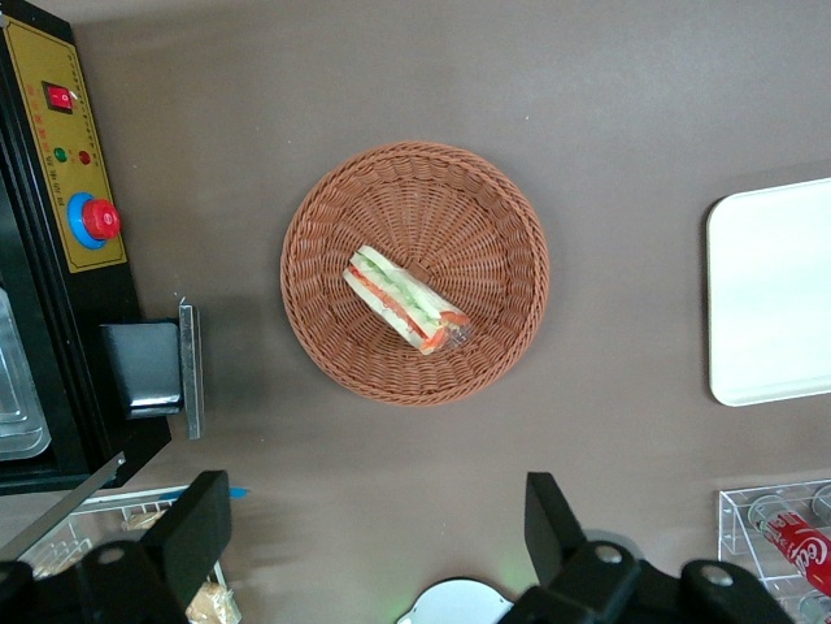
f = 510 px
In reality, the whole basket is 28.7 cm wide.
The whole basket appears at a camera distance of 56.6 cm.
